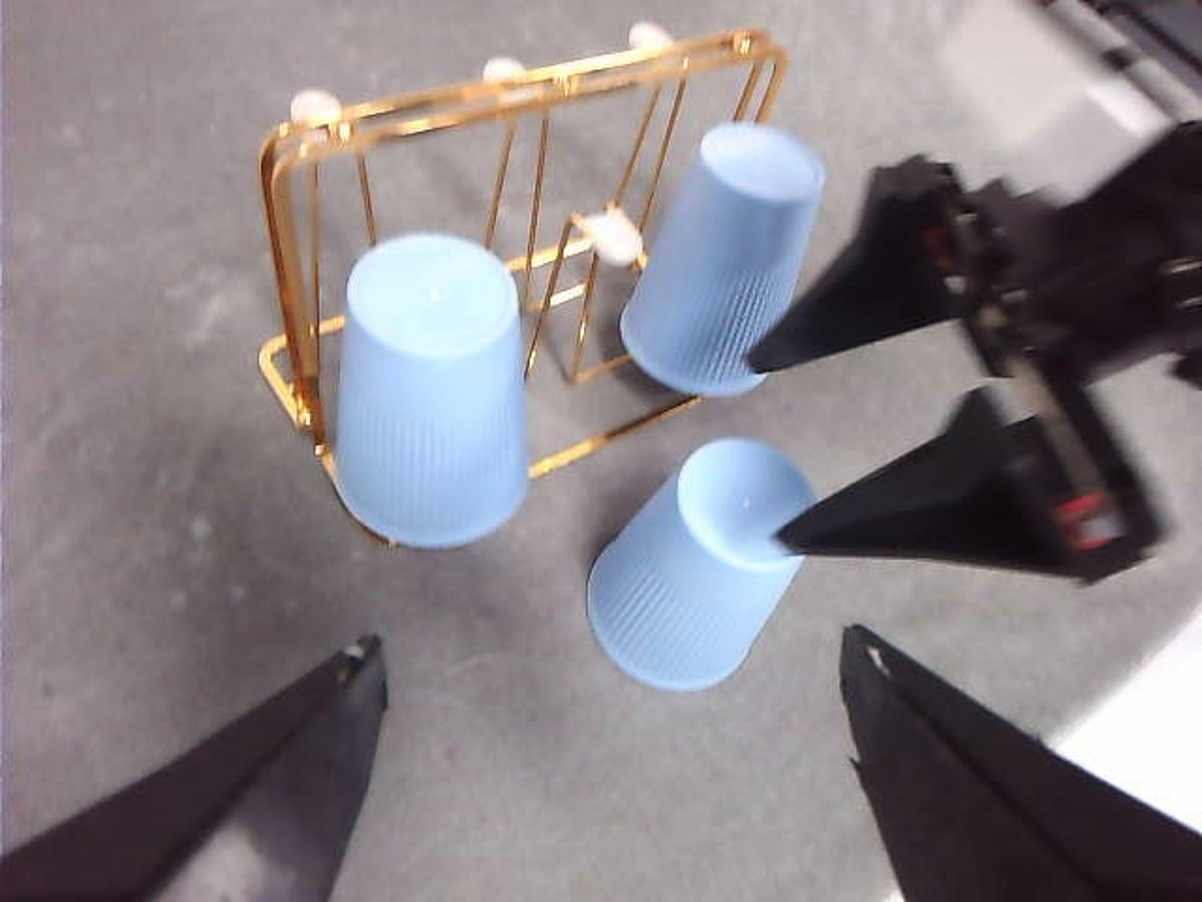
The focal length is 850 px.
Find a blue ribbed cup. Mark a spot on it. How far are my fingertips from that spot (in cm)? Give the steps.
Where the fingertips would meet: at (622, 657), depth ≈ 12.3 cm
Blue ribbed cup: at (432, 395), depth ≈ 29.2 cm
Forward = object depth - fingertip depth = 29.2 - 12.3 = 16.9 cm
Right of the fingertips ≈ -6.4 cm
Down from the fingertips ≈ -4.9 cm
Total distance = sqrt(forward^2 + right^2 + down^2) = sqrt(16.9^2 + (-6.4)^2 + (-4.9)^2) = 18.7 cm
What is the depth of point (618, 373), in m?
0.479
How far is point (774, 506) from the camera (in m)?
0.315
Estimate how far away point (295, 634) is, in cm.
36.6
